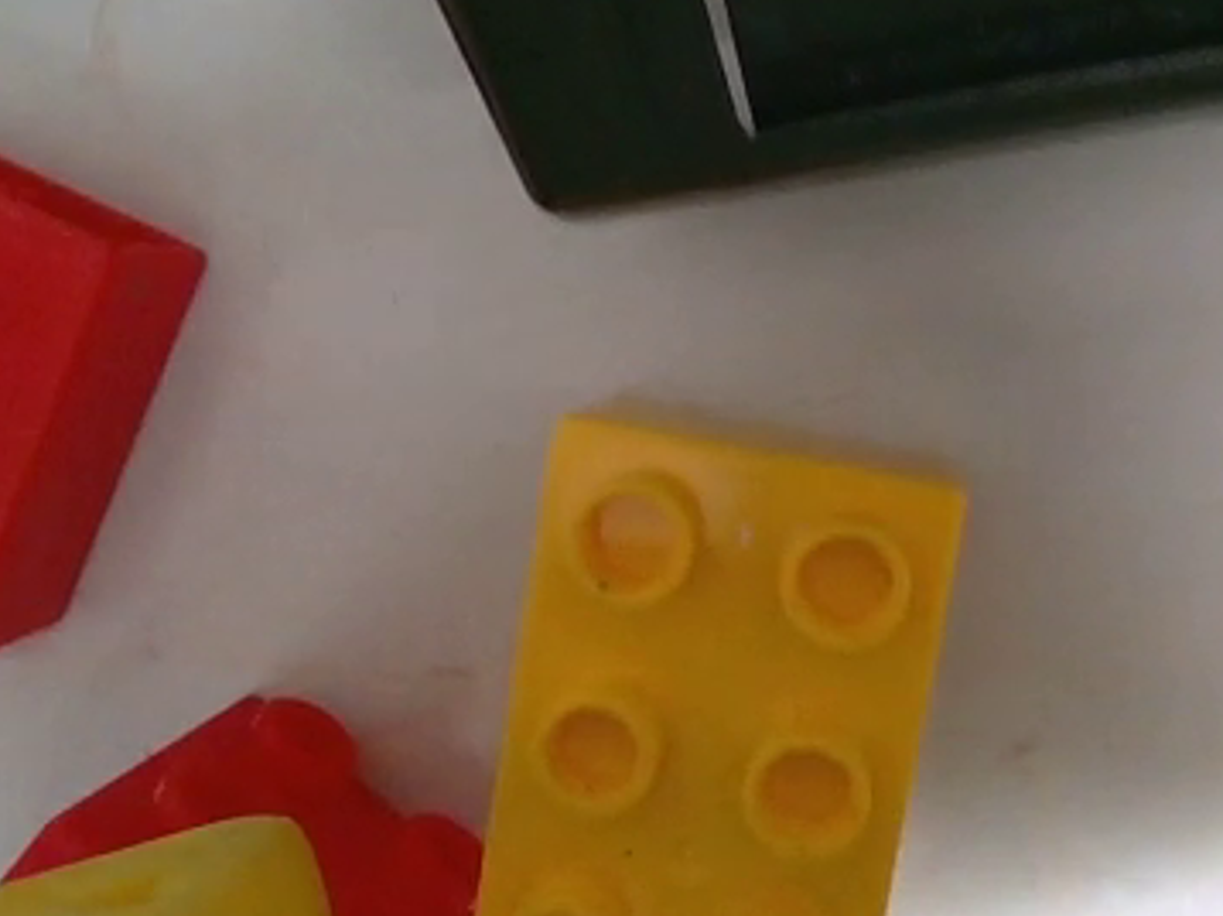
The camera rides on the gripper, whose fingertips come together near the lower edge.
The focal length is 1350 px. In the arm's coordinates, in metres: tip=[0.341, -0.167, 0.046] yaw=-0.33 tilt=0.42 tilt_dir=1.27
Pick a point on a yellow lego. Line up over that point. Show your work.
Yellow lego: at (725, 746)
Going straight down, the gripper lands at: (835, 849)
Offset right in the image ≈ -0.008 m
Offset up in the image ≈ 0.008 m
Image right, in the arm's axes = (cos(yaw), sin(yaw)) = (cos(-0.33), sin(-0.33)) = (0.946, -0.324)
Image up, in the arm's axes = (-sin(yaw), cos(yaw)) = (0.324, 0.946)
Move = offset right · image right + offset up · image up = -0.008 · (0.946, -0.324) + 0.008 · (0.324, 0.946) = (-0.005, 0.010) m
Goal = tip + move = (0.341, -0.167) + (-0.005, 0.010) = (0.336, -0.157) m
Length of the move = √((-0.005)² + 0.010²) = 0.011 m
Lined up to begin with (within 0.02 m)? 0.011 < 0.02, so yes
